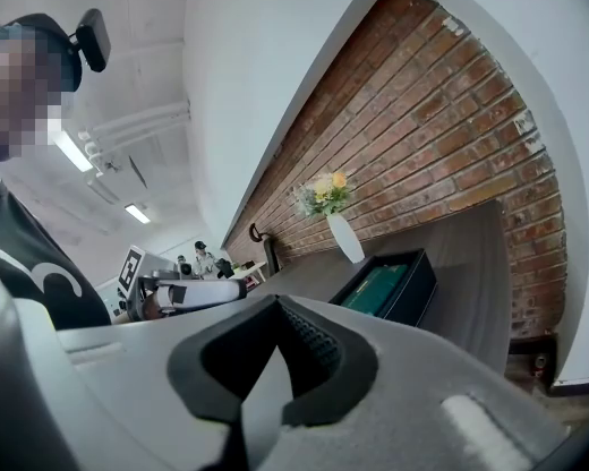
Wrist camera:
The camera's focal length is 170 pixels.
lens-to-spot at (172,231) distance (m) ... 3.94
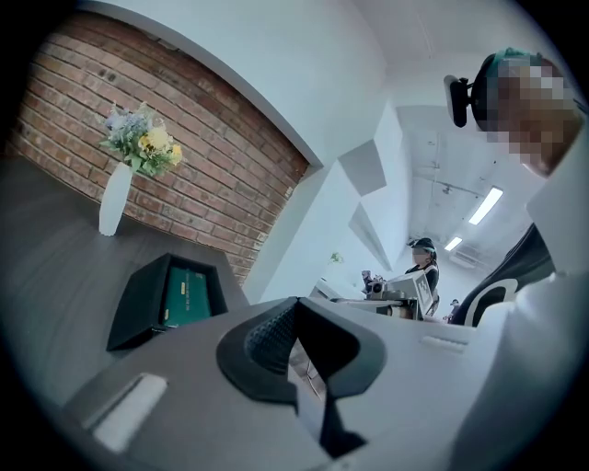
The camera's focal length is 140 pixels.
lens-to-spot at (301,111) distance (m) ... 0.51
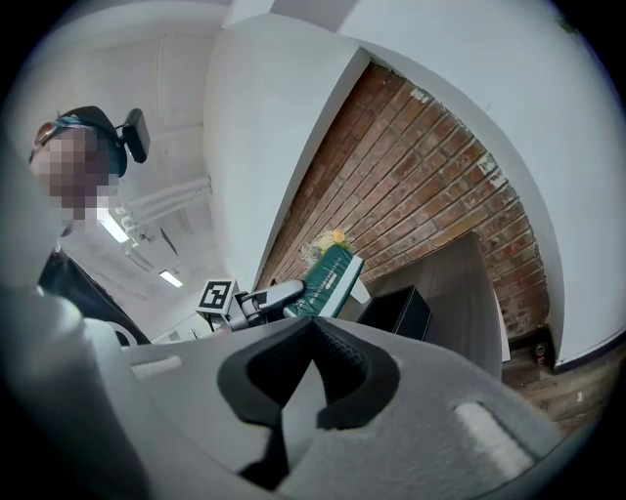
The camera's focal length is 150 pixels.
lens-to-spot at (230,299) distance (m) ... 0.20
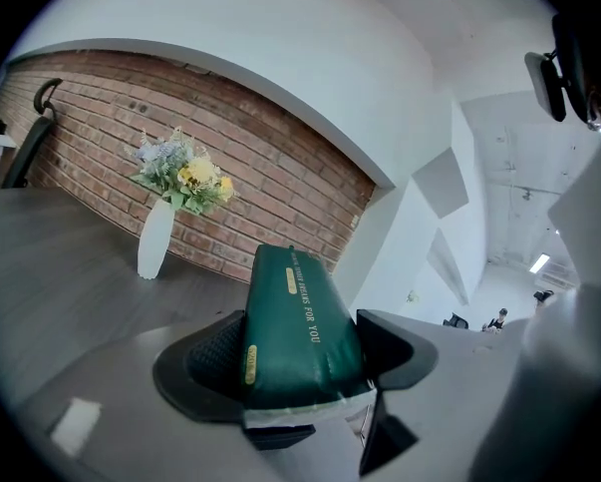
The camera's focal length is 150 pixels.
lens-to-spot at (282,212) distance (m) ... 0.57
